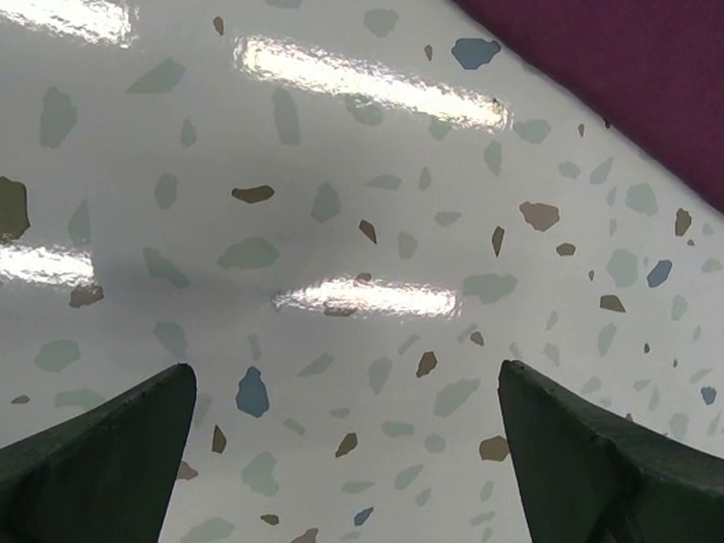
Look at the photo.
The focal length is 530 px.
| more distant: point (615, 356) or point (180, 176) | point (615, 356) |
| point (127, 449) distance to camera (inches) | 4.2 |
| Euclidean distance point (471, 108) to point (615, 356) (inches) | 5.8 |
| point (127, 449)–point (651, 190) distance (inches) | 9.2 |
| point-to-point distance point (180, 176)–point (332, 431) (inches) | 4.7 |
